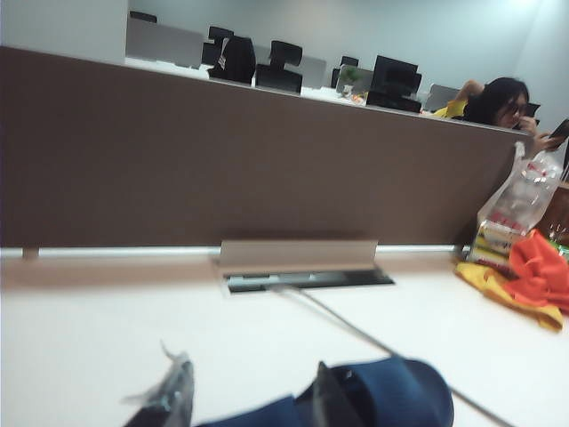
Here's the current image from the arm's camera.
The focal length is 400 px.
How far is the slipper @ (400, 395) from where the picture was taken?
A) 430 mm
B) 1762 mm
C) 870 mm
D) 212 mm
A
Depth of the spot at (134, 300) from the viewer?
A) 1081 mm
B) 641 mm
B
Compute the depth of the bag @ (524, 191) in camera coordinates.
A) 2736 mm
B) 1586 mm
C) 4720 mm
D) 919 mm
D
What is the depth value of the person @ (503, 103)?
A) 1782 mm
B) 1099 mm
A
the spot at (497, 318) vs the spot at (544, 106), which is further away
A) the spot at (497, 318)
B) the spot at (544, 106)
B
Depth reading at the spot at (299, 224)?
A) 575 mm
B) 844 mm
B
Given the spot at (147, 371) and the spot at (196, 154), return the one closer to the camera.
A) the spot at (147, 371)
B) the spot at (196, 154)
A
